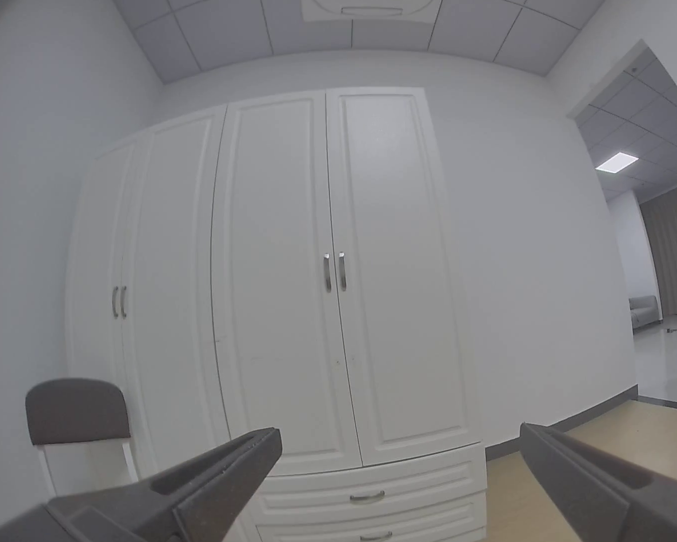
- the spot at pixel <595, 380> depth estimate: 42.8 inches
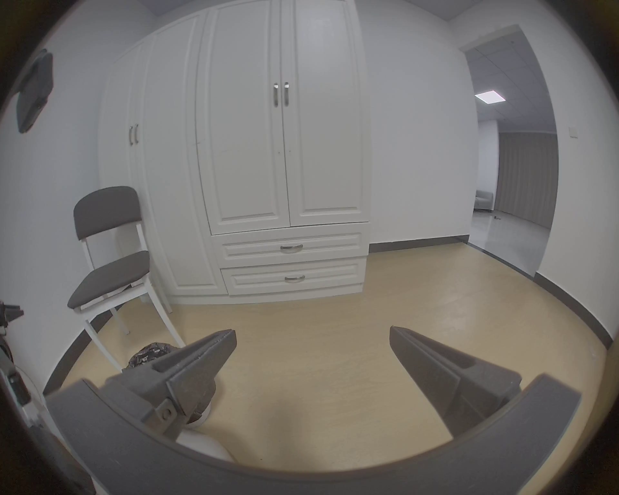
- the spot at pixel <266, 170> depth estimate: 26.8 inches
